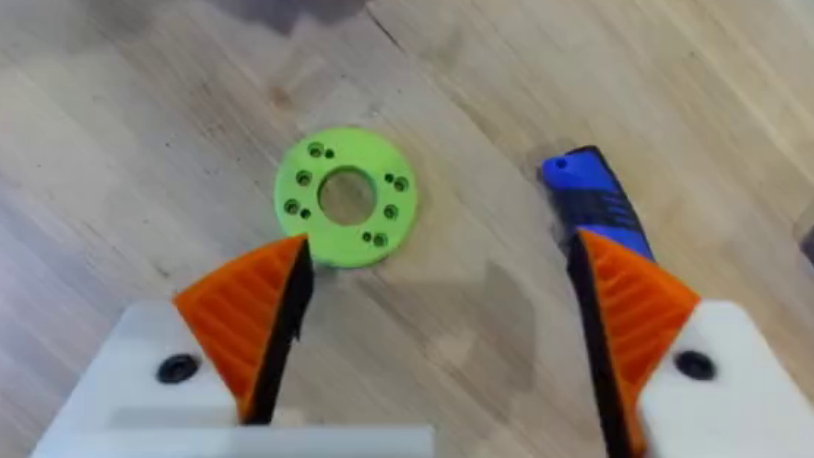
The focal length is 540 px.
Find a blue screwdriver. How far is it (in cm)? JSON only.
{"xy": [597, 203], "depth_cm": 35.3}
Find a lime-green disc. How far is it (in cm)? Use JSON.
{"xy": [345, 201], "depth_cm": 35.0}
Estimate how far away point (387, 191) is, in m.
0.340
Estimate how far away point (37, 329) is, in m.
0.306
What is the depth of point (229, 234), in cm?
33.5
